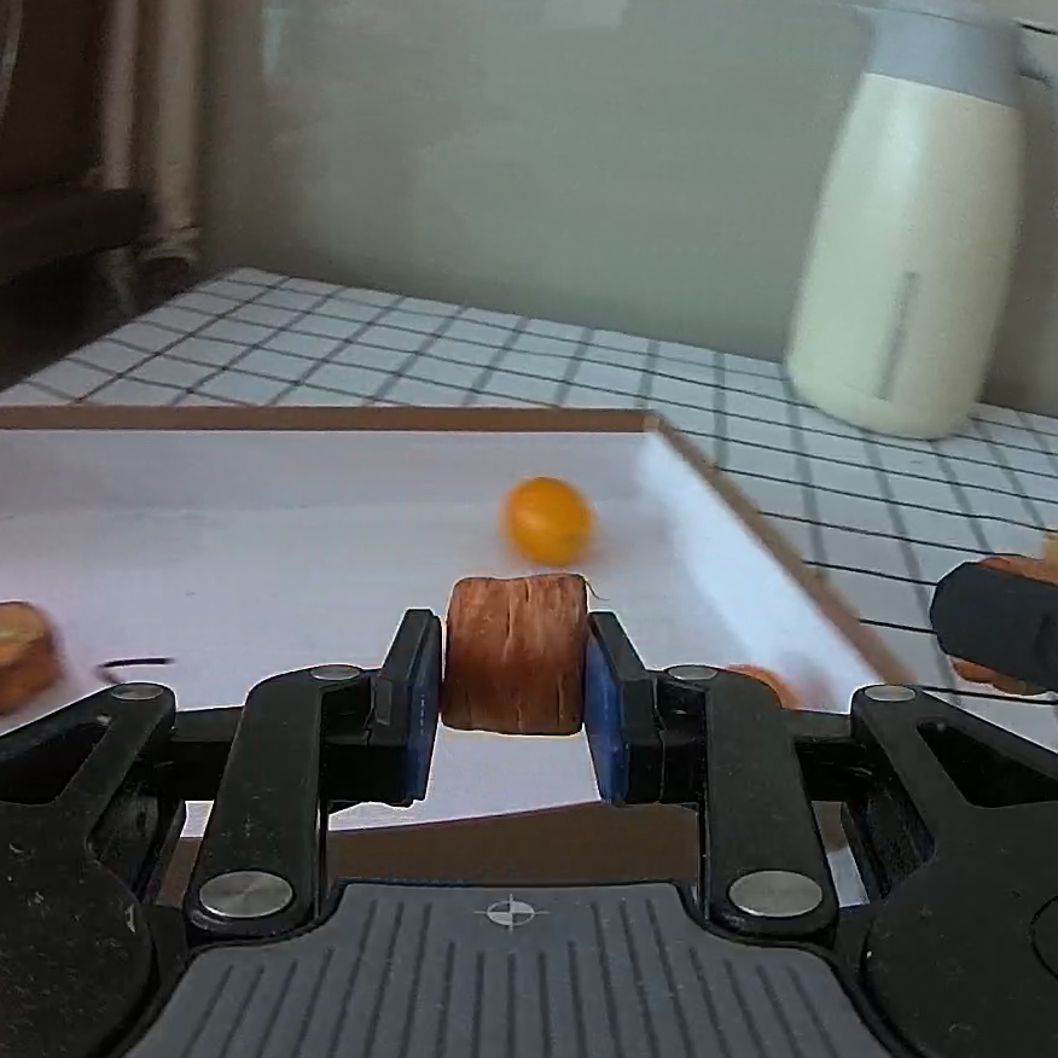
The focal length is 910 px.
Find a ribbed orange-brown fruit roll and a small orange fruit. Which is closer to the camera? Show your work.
Ribbed orange-brown fruit roll: pixel (513, 634), depth ≈ 13.0 cm
Small orange fruit: pixel (546, 519), depth ≈ 33.8 cm
Depths: 13.0 < 33.8
Answer: ribbed orange-brown fruit roll
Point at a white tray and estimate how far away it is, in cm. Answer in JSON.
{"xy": [272, 417], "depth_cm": 35.1}
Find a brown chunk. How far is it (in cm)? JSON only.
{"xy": [6, 655], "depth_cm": 22.3}
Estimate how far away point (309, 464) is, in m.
0.358
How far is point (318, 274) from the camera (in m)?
0.711
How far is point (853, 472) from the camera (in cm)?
47.3
